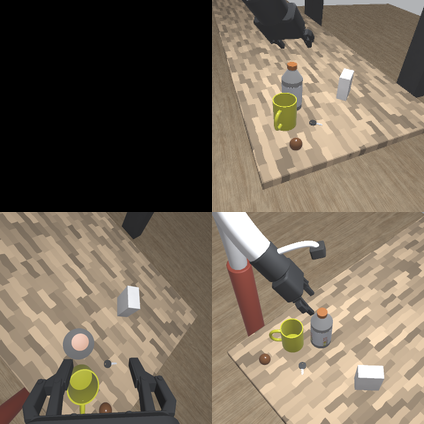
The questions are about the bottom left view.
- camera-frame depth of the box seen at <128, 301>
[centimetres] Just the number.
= 32.9
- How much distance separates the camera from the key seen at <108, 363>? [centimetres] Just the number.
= 35.6
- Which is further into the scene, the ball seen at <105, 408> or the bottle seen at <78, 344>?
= ball
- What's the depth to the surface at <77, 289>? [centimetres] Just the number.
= 39.5
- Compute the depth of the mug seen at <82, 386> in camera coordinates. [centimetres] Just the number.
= 32.0
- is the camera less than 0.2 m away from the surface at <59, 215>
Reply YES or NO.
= NO
